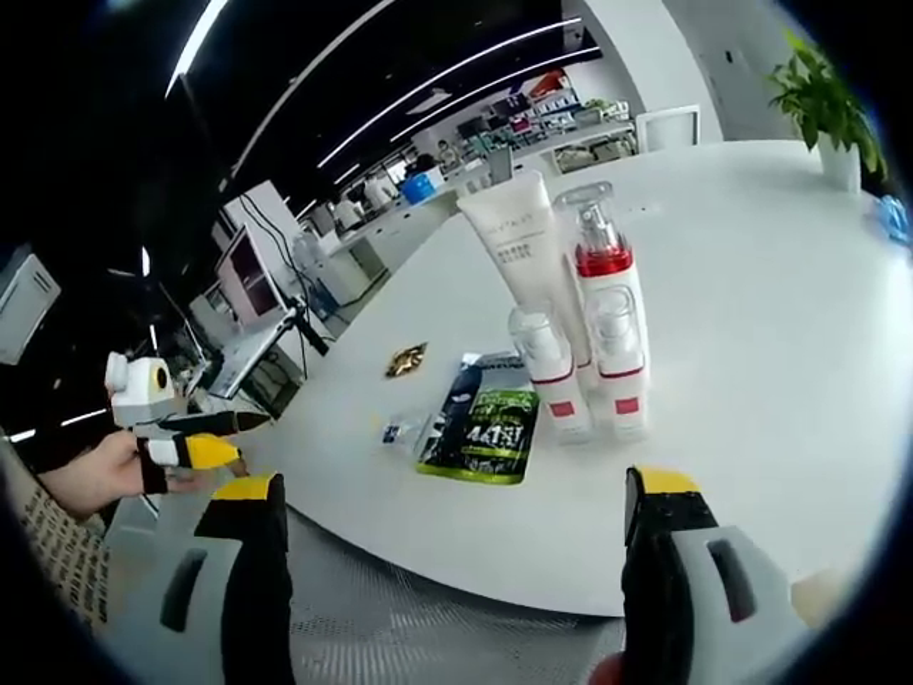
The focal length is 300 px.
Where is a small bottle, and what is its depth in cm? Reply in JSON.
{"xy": [537, 334], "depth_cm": 16.0}
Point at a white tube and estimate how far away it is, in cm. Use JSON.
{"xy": [511, 217], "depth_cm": 17.8}
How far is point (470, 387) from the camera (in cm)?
32.9
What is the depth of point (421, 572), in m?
0.184
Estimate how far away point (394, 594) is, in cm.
17.7
